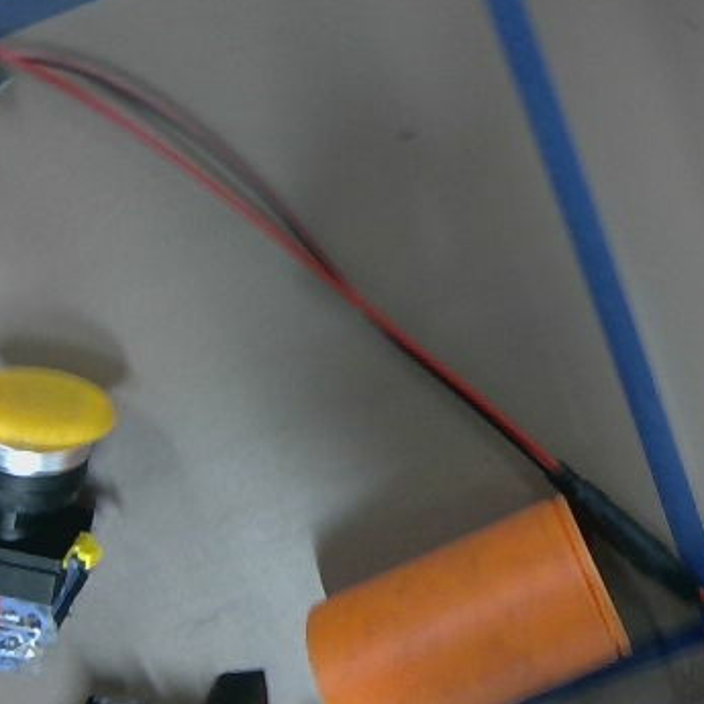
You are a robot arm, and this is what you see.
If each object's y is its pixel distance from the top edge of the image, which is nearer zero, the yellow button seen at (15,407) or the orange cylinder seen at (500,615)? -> The yellow button
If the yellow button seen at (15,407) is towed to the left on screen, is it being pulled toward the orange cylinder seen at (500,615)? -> No
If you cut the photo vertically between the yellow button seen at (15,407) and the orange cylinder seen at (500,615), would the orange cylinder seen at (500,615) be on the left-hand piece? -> No
